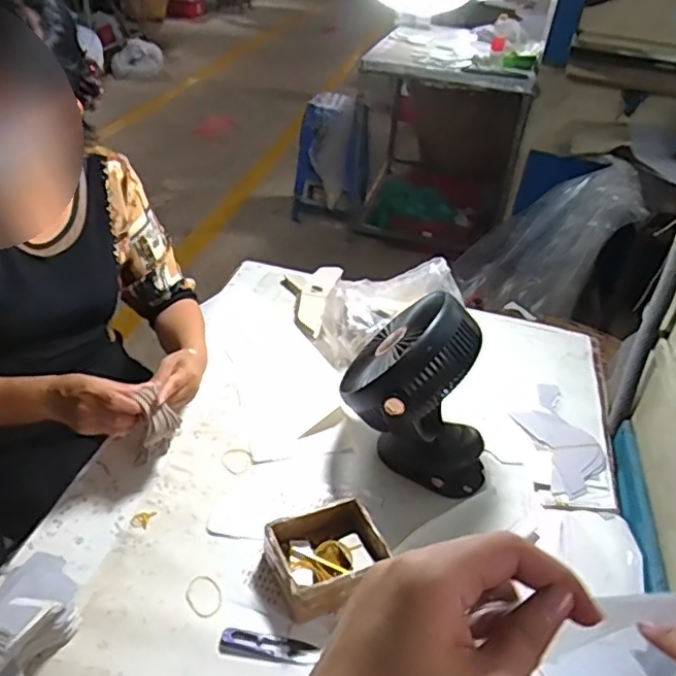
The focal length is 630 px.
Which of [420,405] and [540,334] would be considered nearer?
[420,405]

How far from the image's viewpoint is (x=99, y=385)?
2.577ft

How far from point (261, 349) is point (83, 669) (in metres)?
0.639

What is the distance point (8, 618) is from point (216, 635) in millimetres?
224

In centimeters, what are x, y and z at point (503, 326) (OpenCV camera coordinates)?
(31.1, -2.2, 117.9)

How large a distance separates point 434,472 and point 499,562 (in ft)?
2.005

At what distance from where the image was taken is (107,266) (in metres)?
1.008

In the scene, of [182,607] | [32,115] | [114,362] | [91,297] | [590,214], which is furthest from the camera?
[590,214]

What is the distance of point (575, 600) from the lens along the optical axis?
26.2 centimetres

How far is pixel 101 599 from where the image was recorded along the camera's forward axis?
28.03 inches

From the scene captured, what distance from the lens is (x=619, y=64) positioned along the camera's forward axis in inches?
99.73

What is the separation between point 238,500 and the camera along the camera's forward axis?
2.728 ft

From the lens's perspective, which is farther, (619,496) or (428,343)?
(619,496)

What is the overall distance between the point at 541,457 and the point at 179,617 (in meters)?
0.549

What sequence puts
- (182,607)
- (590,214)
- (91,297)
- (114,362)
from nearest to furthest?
(182,607) → (91,297) → (114,362) → (590,214)

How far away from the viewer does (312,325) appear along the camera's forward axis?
1.100 metres

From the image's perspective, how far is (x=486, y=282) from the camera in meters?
2.705

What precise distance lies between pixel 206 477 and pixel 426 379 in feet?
1.092

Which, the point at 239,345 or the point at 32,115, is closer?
the point at 32,115

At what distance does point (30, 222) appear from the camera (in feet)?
2.965

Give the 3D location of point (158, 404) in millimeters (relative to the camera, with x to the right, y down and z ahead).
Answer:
(-227, 84, 793)

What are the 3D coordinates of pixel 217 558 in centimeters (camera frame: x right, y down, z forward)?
(-14.6, 26.8, 76.4)

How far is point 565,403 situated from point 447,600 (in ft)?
2.872
